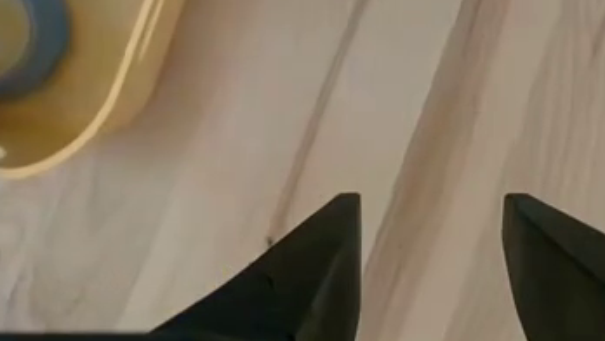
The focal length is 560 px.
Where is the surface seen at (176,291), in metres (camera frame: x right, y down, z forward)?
(-0.054, 0.053, 0.263)

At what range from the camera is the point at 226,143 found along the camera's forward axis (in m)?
0.260

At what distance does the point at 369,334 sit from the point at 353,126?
96mm

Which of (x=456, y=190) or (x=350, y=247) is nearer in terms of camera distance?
(x=350, y=247)

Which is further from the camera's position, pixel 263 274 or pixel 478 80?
pixel 478 80

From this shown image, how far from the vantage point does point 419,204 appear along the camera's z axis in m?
0.260

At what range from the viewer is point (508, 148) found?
0.258m

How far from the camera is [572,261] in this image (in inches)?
2.85

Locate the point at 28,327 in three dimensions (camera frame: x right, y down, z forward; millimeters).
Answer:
(-116, 67, 265)

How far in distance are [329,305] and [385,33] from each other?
0.201m

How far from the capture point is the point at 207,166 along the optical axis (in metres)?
0.261

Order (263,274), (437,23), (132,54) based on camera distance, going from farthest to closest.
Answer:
(437,23) > (132,54) > (263,274)

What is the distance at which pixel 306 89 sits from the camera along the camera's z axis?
258 mm

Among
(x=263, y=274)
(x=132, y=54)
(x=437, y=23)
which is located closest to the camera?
(x=263, y=274)

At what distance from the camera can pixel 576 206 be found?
259 mm

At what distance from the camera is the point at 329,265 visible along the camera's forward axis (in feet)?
0.250

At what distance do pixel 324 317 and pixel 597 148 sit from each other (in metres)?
0.233

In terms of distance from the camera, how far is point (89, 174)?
262mm

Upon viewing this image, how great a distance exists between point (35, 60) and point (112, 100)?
0.252 ft

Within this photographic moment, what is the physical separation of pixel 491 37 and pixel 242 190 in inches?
5.37

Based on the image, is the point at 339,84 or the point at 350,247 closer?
the point at 350,247

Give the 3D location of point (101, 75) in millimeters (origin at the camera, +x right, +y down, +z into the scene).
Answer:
(-87, -42, 257)

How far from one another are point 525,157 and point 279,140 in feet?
0.383
